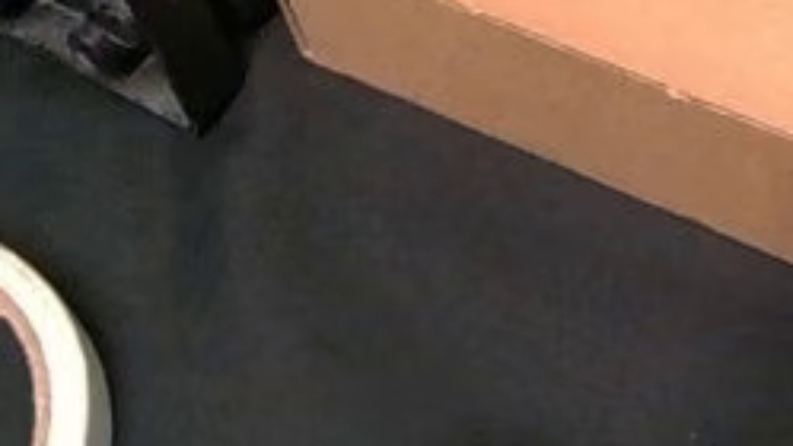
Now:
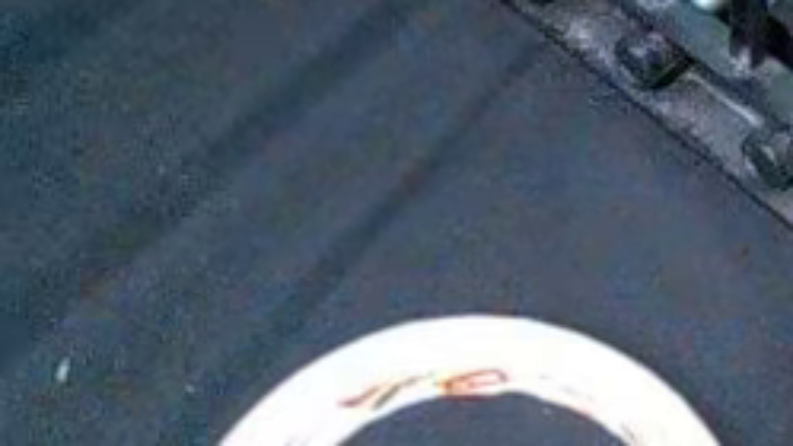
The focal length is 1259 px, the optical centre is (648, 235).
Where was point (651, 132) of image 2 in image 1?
[14, 55]
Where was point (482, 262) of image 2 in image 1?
out of view
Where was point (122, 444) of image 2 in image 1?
out of view
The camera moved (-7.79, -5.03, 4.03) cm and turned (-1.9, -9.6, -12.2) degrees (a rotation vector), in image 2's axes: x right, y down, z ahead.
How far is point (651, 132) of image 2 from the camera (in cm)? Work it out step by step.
Same point in image 1: (14, 55)
Lens distortion: small
Without the rotation = (14, 55) rotated by (1.9, 9.6, 12.2) degrees = (308, -76)
Disparity in x = 308 - 651 = -343 px
Pixels from centre = 308 - 648 = -340 px
Depth = (focal length * move right - pixels from centre * move ahead) / disparity = (1259 * (-7.79) - (-340) * 4.03) / (-343) = (-9807.61 - (-1370.2)) / (-343) = -8437.41 / (-343) = 24.6 cm
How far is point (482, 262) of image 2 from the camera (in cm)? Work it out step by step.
Same point in image 1: out of view, so can't triangulate
Depth ≈ 22.7 cm
